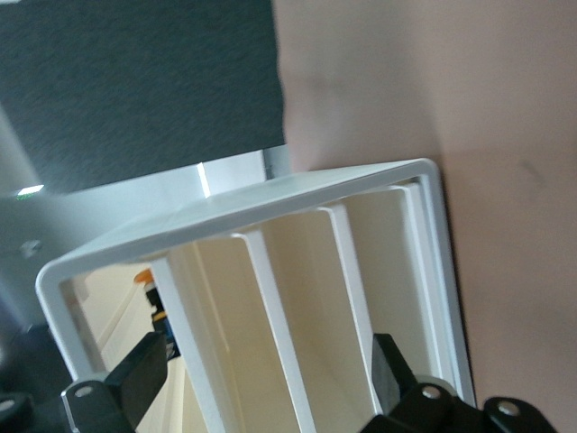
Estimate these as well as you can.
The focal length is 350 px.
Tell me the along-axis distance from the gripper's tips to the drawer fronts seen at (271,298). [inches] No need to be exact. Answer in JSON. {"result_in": 4}
